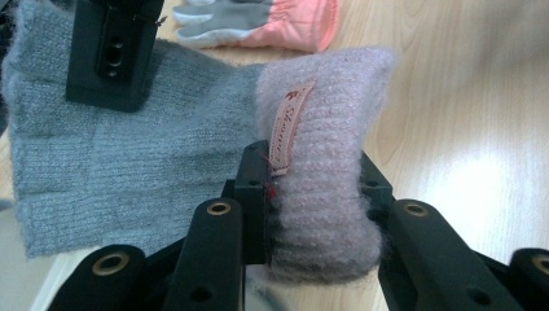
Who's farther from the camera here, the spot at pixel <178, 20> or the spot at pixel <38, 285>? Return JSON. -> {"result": "spot at pixel <178, 20>"}
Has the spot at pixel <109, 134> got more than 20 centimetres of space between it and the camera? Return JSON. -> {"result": false}
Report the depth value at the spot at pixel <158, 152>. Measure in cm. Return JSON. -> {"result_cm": 12.2}
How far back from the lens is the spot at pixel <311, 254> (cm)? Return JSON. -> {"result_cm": 7.6}
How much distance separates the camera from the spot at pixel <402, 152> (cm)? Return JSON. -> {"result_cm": 24.7}
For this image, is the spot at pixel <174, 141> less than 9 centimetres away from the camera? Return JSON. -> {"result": false}
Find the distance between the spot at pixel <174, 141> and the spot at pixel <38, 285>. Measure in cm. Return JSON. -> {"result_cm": 26.1}
